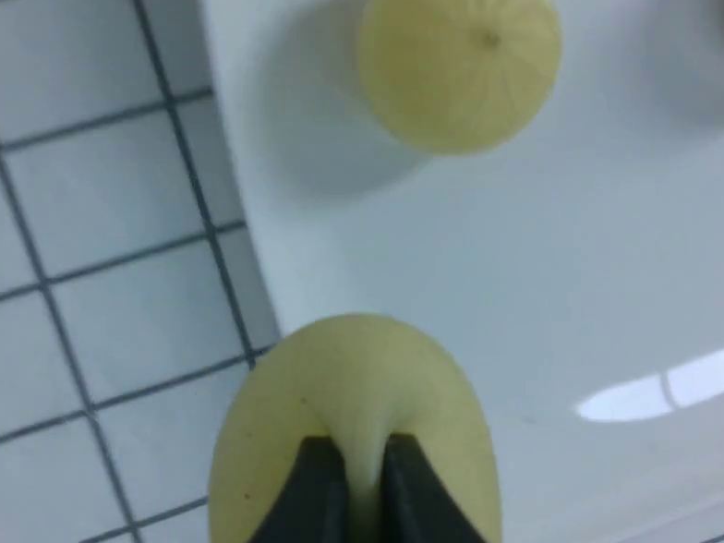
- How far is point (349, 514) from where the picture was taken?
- 101 mm
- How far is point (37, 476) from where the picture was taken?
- 238 mm
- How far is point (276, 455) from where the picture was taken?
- 122 mm
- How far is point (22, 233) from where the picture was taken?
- 228 mm
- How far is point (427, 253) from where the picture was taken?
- 248 mm
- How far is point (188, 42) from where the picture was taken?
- 232 mm
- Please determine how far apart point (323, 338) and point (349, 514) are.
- 41 mm
